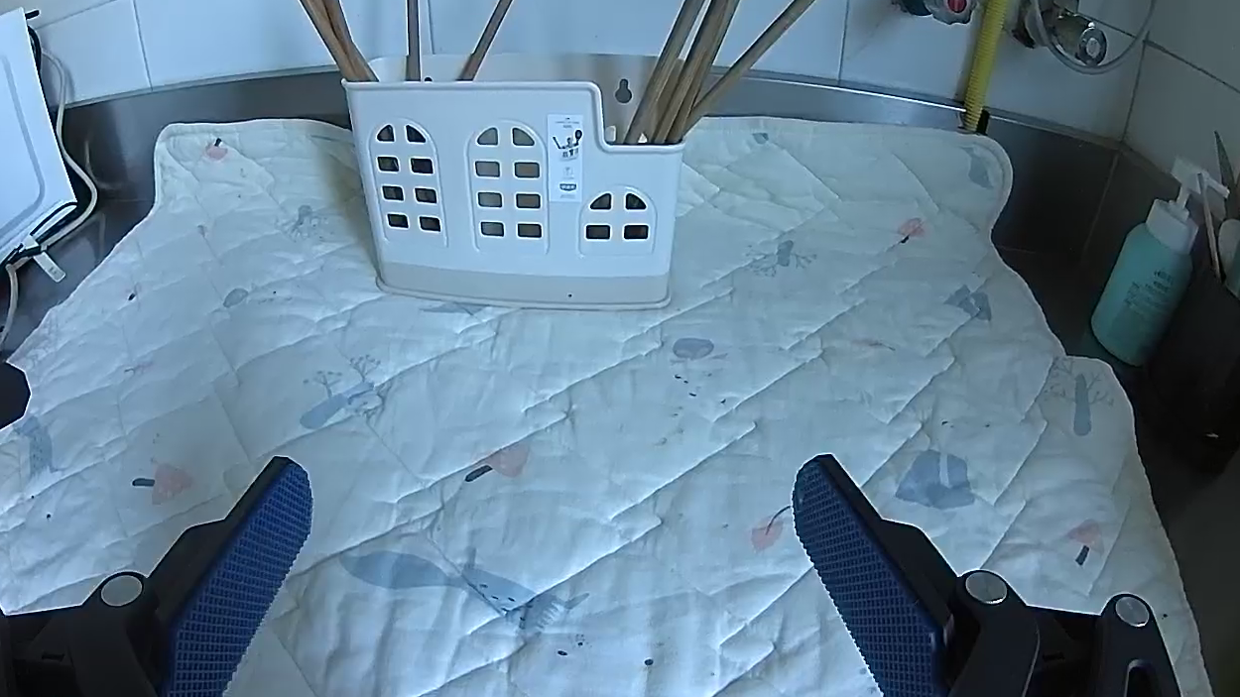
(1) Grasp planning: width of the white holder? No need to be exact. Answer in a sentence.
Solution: The breadth of the white holder is about 7 inches.
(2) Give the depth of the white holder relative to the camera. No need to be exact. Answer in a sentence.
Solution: From where the picture was taken, the white holder is about 13 inches away.
